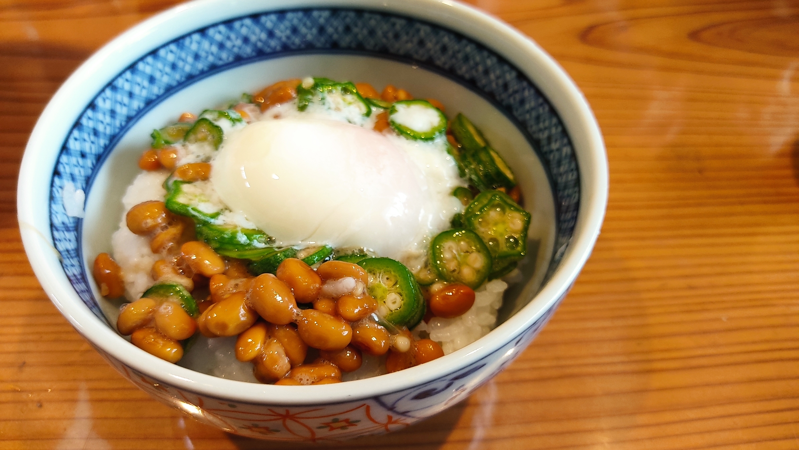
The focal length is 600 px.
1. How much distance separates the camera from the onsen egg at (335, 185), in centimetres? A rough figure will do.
14cm.
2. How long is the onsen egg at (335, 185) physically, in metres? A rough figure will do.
0.06m.
